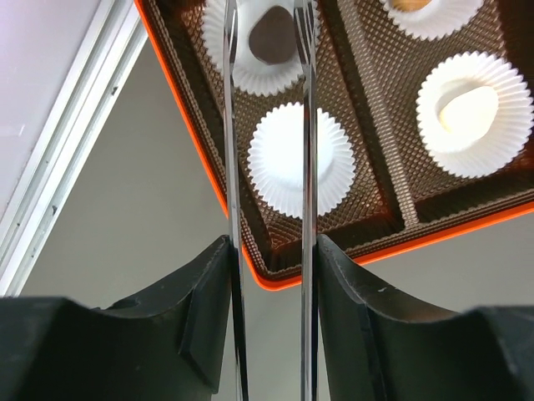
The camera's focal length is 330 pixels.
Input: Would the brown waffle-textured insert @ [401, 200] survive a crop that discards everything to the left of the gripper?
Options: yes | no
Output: yes
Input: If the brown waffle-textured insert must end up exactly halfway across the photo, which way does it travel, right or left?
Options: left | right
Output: left
